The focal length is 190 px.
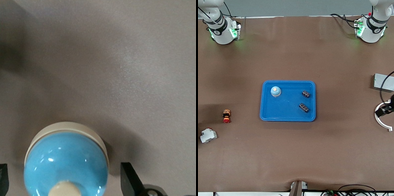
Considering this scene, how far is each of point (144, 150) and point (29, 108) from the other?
94 mm

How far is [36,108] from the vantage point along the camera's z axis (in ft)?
0.455

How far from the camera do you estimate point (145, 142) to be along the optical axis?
0.153m

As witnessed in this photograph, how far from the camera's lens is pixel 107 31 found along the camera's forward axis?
13.2 centimetres

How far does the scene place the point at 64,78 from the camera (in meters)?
0.136

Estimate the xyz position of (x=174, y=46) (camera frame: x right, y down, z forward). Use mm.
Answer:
(53, -36, 139)

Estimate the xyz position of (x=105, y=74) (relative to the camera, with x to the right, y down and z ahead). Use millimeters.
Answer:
(5, -17, 138)

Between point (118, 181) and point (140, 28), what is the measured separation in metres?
0.118

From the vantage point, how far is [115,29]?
0.433ft

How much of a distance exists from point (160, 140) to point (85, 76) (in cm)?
7.6

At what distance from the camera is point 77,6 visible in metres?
0.126

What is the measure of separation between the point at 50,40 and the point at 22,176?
10.9cm

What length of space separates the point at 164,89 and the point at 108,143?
58mm

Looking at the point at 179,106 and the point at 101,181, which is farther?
the point at 179,106

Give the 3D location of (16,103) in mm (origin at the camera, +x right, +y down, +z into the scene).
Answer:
(-61, 4, 136)

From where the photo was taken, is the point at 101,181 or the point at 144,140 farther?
the point at 144,140

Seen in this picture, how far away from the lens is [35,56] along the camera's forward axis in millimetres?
131

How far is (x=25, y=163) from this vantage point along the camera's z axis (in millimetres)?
126

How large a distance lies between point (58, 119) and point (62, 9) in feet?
0.254

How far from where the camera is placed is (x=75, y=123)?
144 mm
